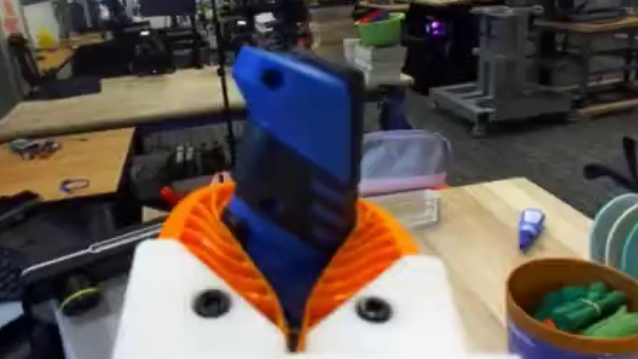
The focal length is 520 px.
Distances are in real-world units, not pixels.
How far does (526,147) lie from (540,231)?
2705 millimetres

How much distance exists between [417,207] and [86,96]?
2.14m

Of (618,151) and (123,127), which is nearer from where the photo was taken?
(123,127)

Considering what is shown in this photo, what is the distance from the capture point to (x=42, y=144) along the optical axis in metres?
1.78

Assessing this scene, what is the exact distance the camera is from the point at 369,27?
2.13 meters

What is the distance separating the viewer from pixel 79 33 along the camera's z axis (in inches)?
215.14

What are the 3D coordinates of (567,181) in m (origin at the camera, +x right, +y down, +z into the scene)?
(1.314, 0.009, 2.876)

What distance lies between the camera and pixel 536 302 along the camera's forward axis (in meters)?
0.62

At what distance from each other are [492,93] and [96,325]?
150.44 inches

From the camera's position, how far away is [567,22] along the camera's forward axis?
3737mm

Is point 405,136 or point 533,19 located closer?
point 405,136

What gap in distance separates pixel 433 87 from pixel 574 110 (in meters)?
1.14

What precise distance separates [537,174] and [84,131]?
2.35 meters

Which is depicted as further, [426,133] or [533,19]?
[533,19]

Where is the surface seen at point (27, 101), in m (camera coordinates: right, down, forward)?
(-1.458, -0.389, 2.500)

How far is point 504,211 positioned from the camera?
37.16 inches

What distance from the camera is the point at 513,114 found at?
3703mm

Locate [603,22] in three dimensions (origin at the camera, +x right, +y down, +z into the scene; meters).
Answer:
(1.944, -1.085, 3.695)

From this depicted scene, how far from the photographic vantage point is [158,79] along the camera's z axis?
2.79m

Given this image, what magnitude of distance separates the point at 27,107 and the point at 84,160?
104.1 centimetres

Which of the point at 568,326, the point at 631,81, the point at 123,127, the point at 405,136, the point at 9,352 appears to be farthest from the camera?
the point at 631,81

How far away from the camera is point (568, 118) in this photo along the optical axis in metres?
3.82

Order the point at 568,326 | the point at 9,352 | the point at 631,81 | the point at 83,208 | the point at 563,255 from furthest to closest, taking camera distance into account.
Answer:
the point at 631,81 > the point at 83,208 > the point at 563,255 > the point at 568,326 > the point at 9,352
